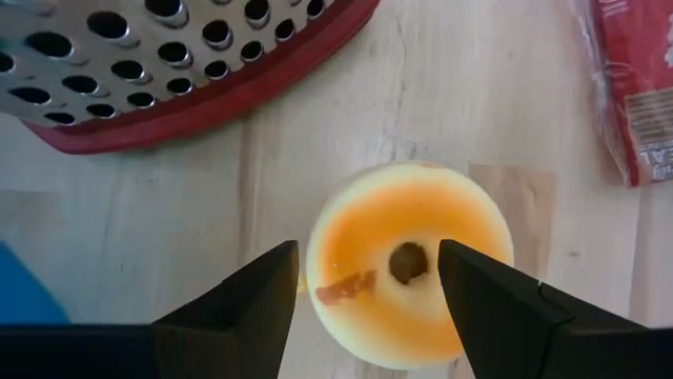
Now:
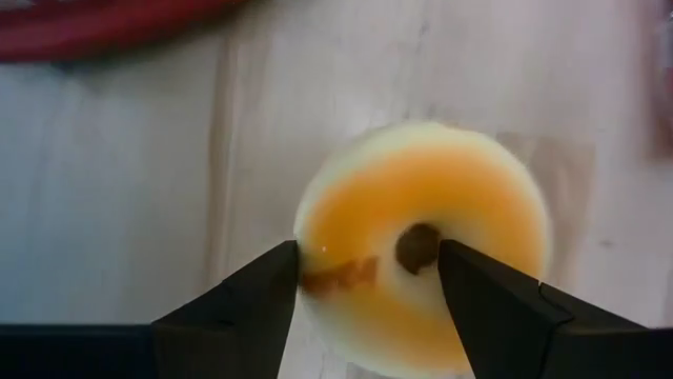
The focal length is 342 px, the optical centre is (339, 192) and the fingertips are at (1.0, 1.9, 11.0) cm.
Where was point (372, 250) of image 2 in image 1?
[371, 264]
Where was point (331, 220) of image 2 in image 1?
[337, 242]
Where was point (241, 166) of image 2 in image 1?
[263, 208]
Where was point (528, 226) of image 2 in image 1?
[493, 240]
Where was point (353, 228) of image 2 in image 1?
[355, 248]
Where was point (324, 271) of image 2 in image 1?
[334, 283]
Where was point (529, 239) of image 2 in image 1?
[494, 251]
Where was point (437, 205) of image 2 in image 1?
[420, 227]
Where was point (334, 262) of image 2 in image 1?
[343, 275]
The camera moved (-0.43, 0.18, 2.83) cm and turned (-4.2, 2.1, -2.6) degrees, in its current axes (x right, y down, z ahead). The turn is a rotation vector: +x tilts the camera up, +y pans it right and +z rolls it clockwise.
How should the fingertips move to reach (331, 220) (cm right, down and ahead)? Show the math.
Match in image 1: (337, 242)
Lens distortion: small
Corrected for the turn = (337, 242) rotated by (4.2, -2.1, 2.6) degrees = (323, 216)
Parallax in x = 323 - 331 = -8 px, too small to triangulate
Estimated depth ≈ 9.4 cm
Right of the camera = (x - centre x) × depth / focal length = (331 - 339) × 9.4 / 342 = -0.2 cm
Down from the camera = (y - centre y) × depth / focal length = (220 - 192) × 9.4 / 342 = 0.8 cm
From the fingertips = (right, down, depth) - fingertips = (-0.2, 0.8, 9.4) - (1.0, 1.9, 11.0) = (-1.2, -1.1, -1.6) cm
If I closed now, would that point be between the fingertips? maybe
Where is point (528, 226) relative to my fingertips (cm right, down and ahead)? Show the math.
Match in image 1: (493, 240)
Lens distortion: small
Corrected for the turn = (493, 240) rotated by (4.2, -2.1, 2.6) degrees = (475, 221)
Parallax in x = 475 - 528 = -53 px
Pixels from centre = 475 - 339 = 136 px
Depth = (focal length × move right - pixels from centre × move ahead) / parallax = (342 × (-0.43) - 136 × 2.83) / (-53) = (-147.06 - 384.88) / (-53) = -531.94 / (-53) = 10.0 cm
Right of the camera = (x - centre x) × depth / focal length = (528 - 339) × 10.0 / 342 = 5.5 cm
Down from the camera = (y - centre y) × depth / focal length = (226 - 192) × 10.0 / 342 = 1.0 cm
From the fingertips = (right, down, depth) - fingertips = (5.5, 1.0, 10.0) - (1.0, 1.9, 11.0) = (4.5, -0.9, -1.0) cm
If I closed now, would that point be between the fingertips? maybe
